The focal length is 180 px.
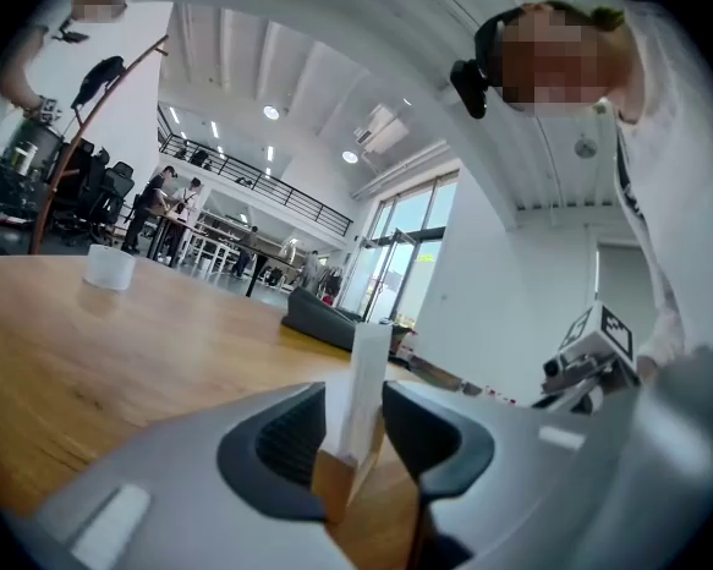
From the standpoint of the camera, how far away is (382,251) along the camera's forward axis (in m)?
5.032

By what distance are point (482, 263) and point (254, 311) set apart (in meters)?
2.863

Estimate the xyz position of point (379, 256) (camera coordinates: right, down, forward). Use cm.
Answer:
(64.3, -79.7, 504.4)

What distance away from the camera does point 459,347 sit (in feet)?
7.497

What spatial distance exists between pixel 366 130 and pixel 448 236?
3.643 metres

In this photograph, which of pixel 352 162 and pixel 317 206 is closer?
pixel 352 162

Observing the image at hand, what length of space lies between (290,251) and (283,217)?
15.146 ft

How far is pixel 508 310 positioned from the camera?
6.268ft

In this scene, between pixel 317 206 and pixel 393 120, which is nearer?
pixel 393 120

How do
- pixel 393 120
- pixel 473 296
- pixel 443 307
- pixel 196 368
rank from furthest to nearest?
pixel 393 120
pixel 443 307
pixel 473 296
pixel 196 368

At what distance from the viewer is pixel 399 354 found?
2828 millimetres

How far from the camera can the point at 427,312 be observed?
2.942m

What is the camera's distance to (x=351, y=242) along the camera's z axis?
243.57 inches

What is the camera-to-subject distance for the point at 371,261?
5.259 metres

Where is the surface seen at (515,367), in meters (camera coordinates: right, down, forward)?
(1.806, 0.920, 1.604)

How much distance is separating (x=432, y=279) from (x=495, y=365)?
1.697 metres

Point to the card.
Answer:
(367, 376)

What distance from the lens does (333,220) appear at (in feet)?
20.854
